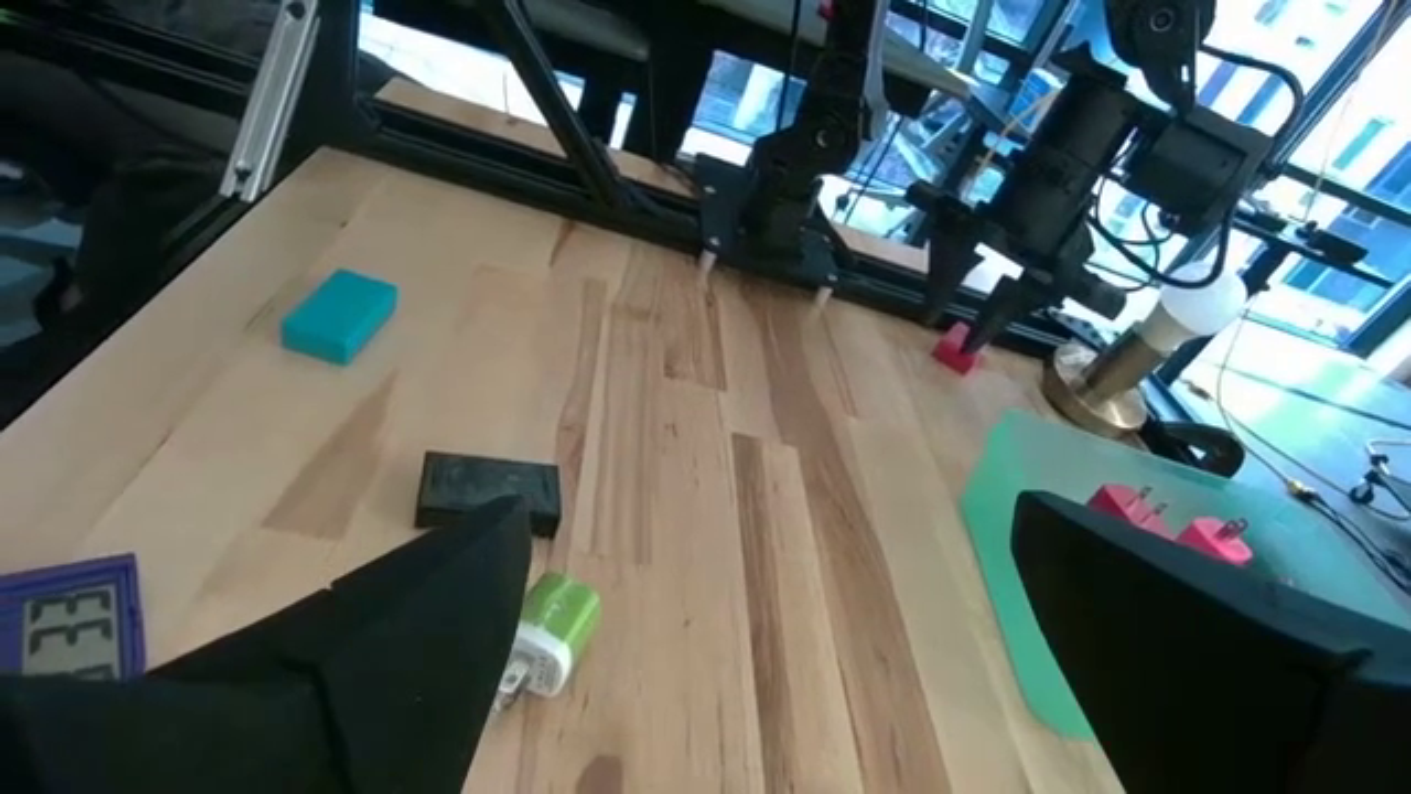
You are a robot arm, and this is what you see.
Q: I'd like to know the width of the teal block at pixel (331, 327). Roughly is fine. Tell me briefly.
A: Something like 0.04 metres.
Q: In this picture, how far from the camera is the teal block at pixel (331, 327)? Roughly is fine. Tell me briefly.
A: Looks like 0.37 metres.
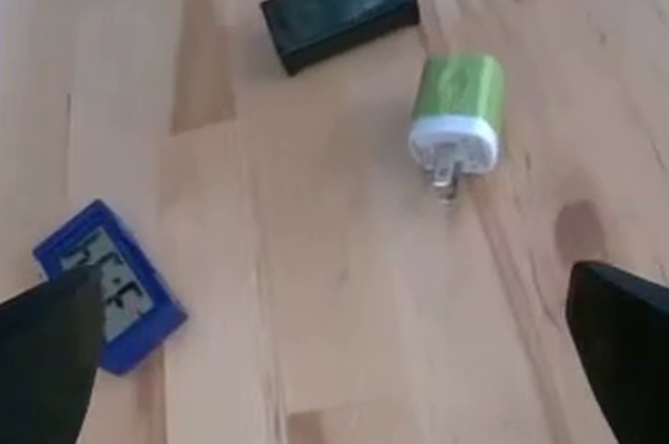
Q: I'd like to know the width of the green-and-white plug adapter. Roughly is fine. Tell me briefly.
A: Something like 0.03 metres.
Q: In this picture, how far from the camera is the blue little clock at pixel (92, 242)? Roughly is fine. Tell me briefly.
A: Looks like 0.28 metres.
